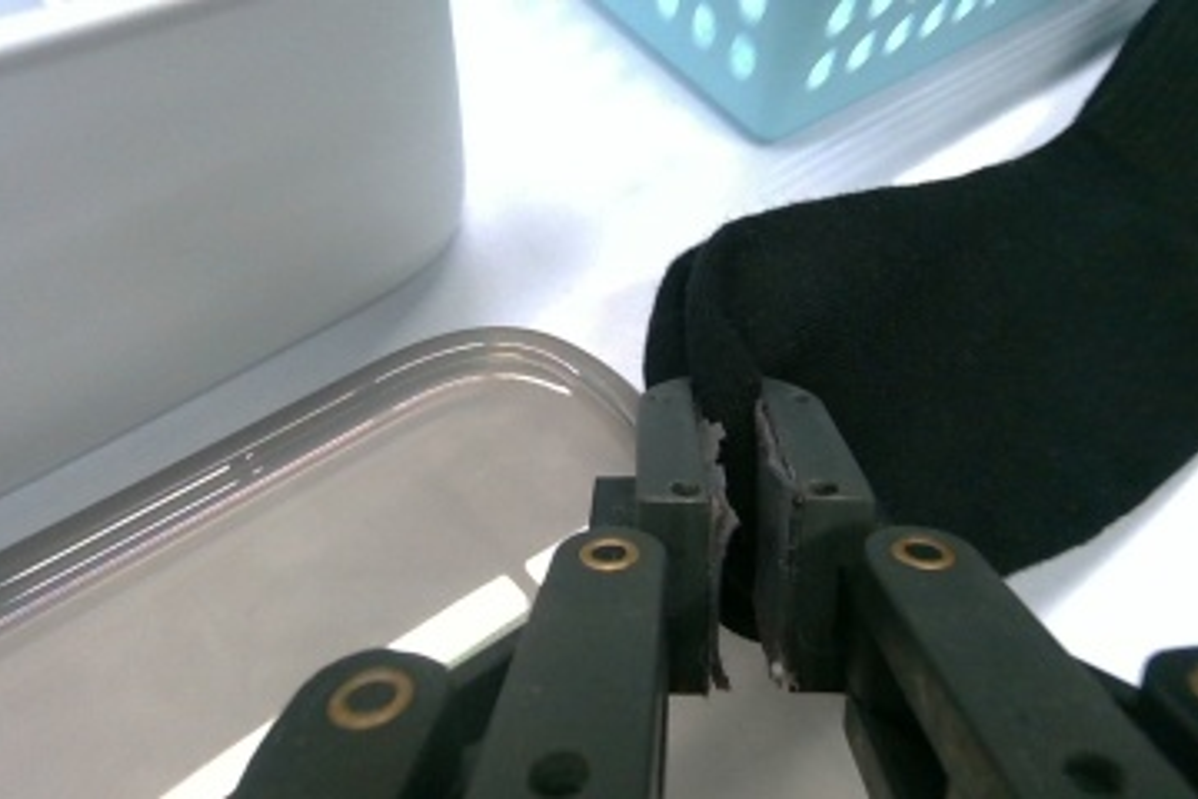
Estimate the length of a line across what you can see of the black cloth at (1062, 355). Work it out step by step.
Real size ≈ 8.1 cm
Edges: (969, 175), (1138, 500)
Apparent size = sqrt((1138 - 969)^2 + (500 - 175)^2) = 366 px
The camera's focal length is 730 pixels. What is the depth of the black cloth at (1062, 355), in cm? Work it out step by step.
Distance from the camera = focal length * real size / apparent size = 730 * 8.1 / 366 = 16.2 cm
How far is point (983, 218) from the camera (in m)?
0.17
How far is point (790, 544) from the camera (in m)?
0.08
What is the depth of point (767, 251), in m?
0.12
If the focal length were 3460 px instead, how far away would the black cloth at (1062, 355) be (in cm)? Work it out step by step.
Distance from the camera = focal length * real size / apparent size = 3460 * 8.1 / 366 = 76.6 cm
